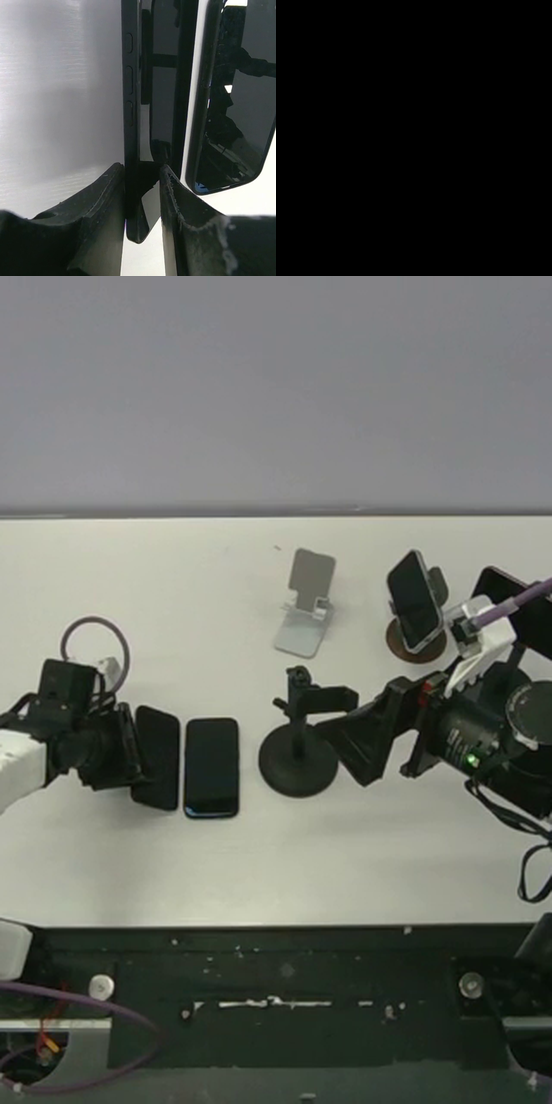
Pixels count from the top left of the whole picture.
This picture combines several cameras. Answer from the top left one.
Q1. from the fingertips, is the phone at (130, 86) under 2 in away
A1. no

